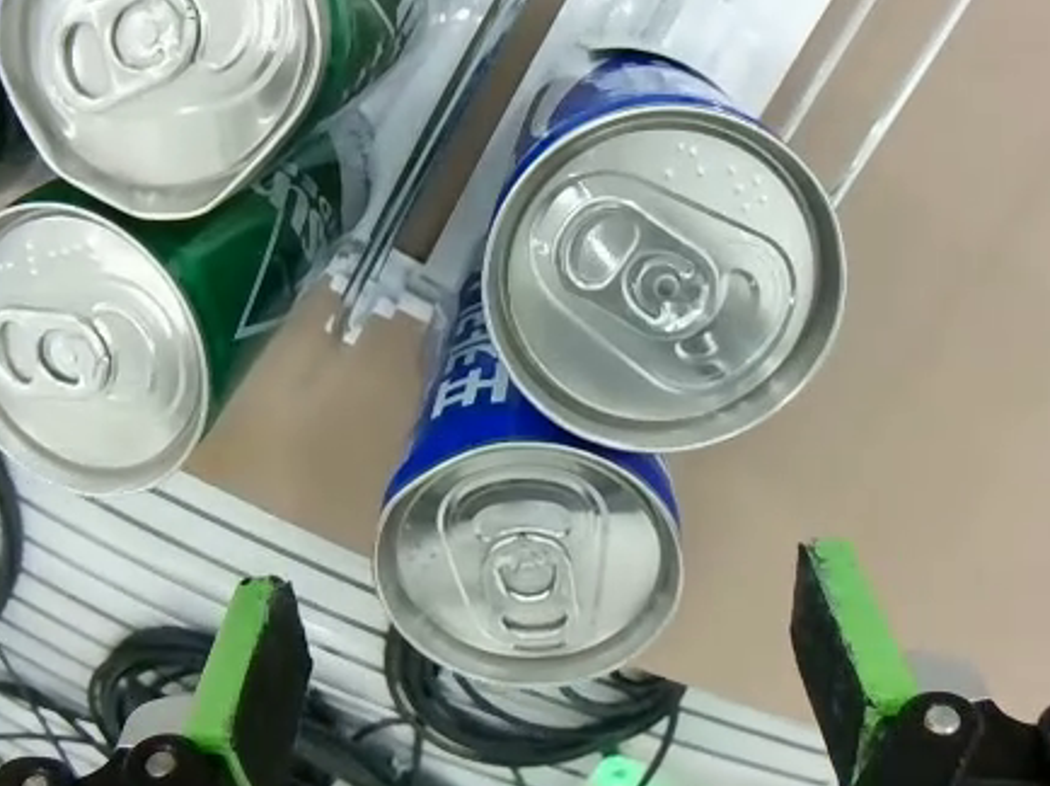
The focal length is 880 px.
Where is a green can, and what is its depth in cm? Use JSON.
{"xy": [107, 330], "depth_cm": 12.1}
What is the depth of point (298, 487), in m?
0.297
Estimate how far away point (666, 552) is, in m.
0.142
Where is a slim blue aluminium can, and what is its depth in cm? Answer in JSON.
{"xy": [666, 255], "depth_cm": 11.8}
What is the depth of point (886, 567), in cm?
32.2
